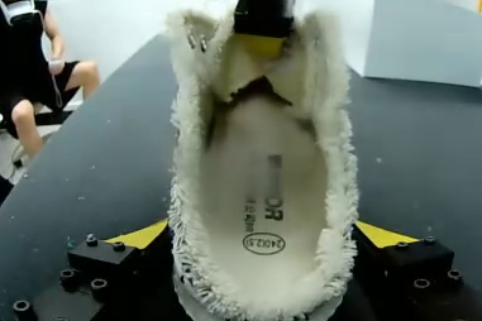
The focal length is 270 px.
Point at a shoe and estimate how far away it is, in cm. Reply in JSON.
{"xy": [263, 211], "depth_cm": 11.9}
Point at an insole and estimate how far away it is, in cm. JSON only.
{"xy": [263, 173], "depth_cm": 13.2}
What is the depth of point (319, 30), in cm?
12.3
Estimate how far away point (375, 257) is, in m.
0.079
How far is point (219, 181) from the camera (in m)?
0.127
